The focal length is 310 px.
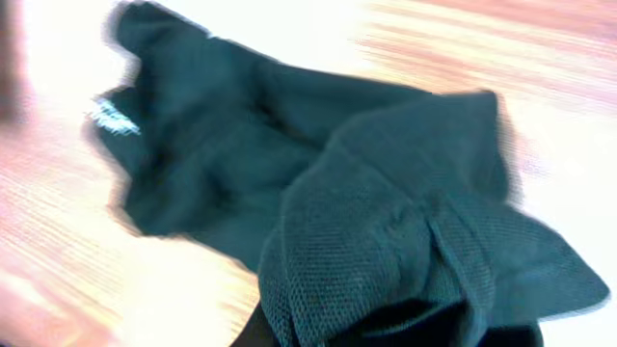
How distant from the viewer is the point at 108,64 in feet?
1.062

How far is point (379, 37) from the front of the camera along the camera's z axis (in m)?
0.252

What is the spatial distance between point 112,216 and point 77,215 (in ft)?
0.167

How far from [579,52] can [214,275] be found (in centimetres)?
35.9

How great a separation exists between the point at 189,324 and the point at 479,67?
0.368 metres

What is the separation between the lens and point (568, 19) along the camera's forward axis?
218mm

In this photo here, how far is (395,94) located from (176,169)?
20.7 centimetres

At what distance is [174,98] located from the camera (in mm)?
291

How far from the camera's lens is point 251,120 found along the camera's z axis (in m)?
0.282

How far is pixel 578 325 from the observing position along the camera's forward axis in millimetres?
238

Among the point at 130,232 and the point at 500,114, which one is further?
the point at 130,232

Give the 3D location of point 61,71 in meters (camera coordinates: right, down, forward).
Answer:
(-0.269, -0.111, 0.341)

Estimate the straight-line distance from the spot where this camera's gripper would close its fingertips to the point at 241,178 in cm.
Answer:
19.6

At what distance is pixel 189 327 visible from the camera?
1.102 ft

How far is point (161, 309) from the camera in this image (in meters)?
0.343

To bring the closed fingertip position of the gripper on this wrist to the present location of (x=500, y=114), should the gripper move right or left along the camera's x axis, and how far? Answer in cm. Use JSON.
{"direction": "right", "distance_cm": 14.6}

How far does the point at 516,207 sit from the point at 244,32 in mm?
271

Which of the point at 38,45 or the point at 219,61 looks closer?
the point at 219,61

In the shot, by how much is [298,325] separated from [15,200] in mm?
479

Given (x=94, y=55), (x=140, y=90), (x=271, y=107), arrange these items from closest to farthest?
1. (x=271, y=107)
2. (x=140, y=90)
3. (x=94, y=55)

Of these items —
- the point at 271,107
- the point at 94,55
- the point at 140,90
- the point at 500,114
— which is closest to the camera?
the point at 500,114

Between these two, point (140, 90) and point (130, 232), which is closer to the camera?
point (140, 90)

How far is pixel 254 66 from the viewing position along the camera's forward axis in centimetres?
27.4

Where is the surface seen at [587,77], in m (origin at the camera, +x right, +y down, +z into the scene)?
(0.200, -0.067, 0.219)

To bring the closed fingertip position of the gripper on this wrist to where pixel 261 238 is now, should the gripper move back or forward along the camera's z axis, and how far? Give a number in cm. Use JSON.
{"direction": "forward", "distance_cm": 18.1}

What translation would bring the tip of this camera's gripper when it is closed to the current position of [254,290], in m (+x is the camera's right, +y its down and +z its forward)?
(-0.050, 0.082, 0.214)

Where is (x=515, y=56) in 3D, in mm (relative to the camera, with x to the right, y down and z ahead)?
(155, -86, 229)
